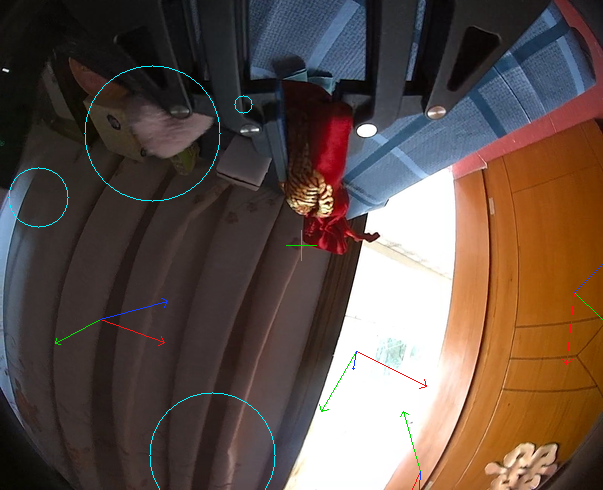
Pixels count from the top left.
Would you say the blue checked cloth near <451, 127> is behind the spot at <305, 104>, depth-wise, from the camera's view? yes
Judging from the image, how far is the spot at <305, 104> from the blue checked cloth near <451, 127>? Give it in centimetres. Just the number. 14.8
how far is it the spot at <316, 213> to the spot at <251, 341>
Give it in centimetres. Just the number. 22.5
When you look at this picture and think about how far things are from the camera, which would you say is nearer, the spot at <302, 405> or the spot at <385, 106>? spot at <385, 106>
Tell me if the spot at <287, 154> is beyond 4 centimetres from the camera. yes
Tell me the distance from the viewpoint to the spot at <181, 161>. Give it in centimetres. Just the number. 26.5
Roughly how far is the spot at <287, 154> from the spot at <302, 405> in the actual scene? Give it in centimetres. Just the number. 42.2
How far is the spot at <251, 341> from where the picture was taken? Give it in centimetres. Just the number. 26.8
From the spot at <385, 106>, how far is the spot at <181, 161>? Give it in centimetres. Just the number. 28.5
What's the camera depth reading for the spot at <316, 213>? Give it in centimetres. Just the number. 12.2
